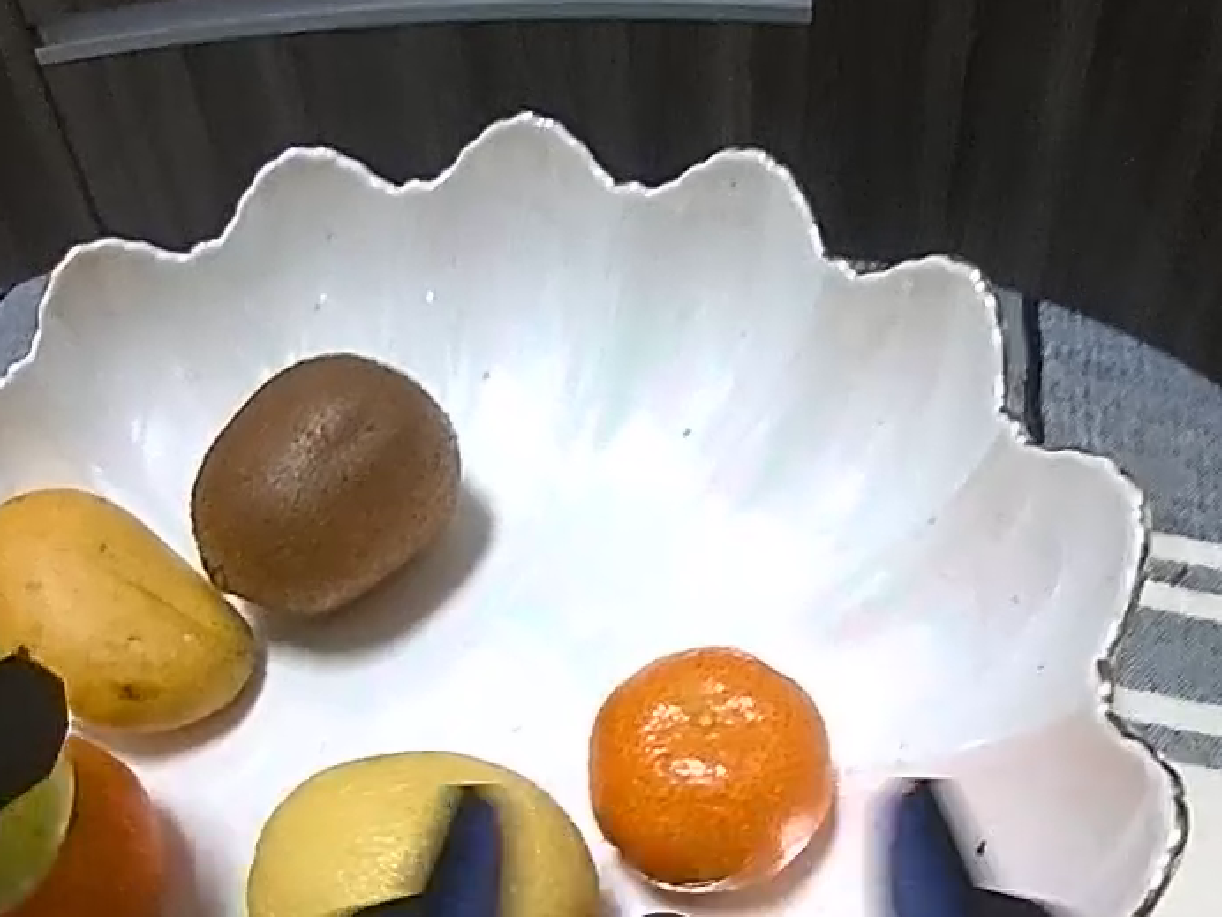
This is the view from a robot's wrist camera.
Switching this landscape shot to portrait by rotating it 90 degrees to the right, is the kiwi below or above the tangerine @ (709, 764)?

above

Scanning the image from right to left, is the mango passed before the kiwi?

no

In top-left-origin pixel coordinates, would checking whether the y of the tangerine @ (709, 764) exceeds the y of the mango return true?

yes

When swapping the mango and the tangerine @ (709, 764), which object travels toward the right of the frame: the tangerine @ (709, 764) or the mango?

the mango

